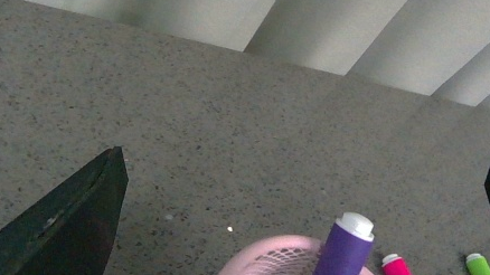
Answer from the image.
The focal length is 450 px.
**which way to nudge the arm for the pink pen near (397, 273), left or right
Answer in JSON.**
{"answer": "right"}

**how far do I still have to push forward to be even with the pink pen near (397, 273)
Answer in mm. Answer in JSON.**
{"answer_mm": 126}

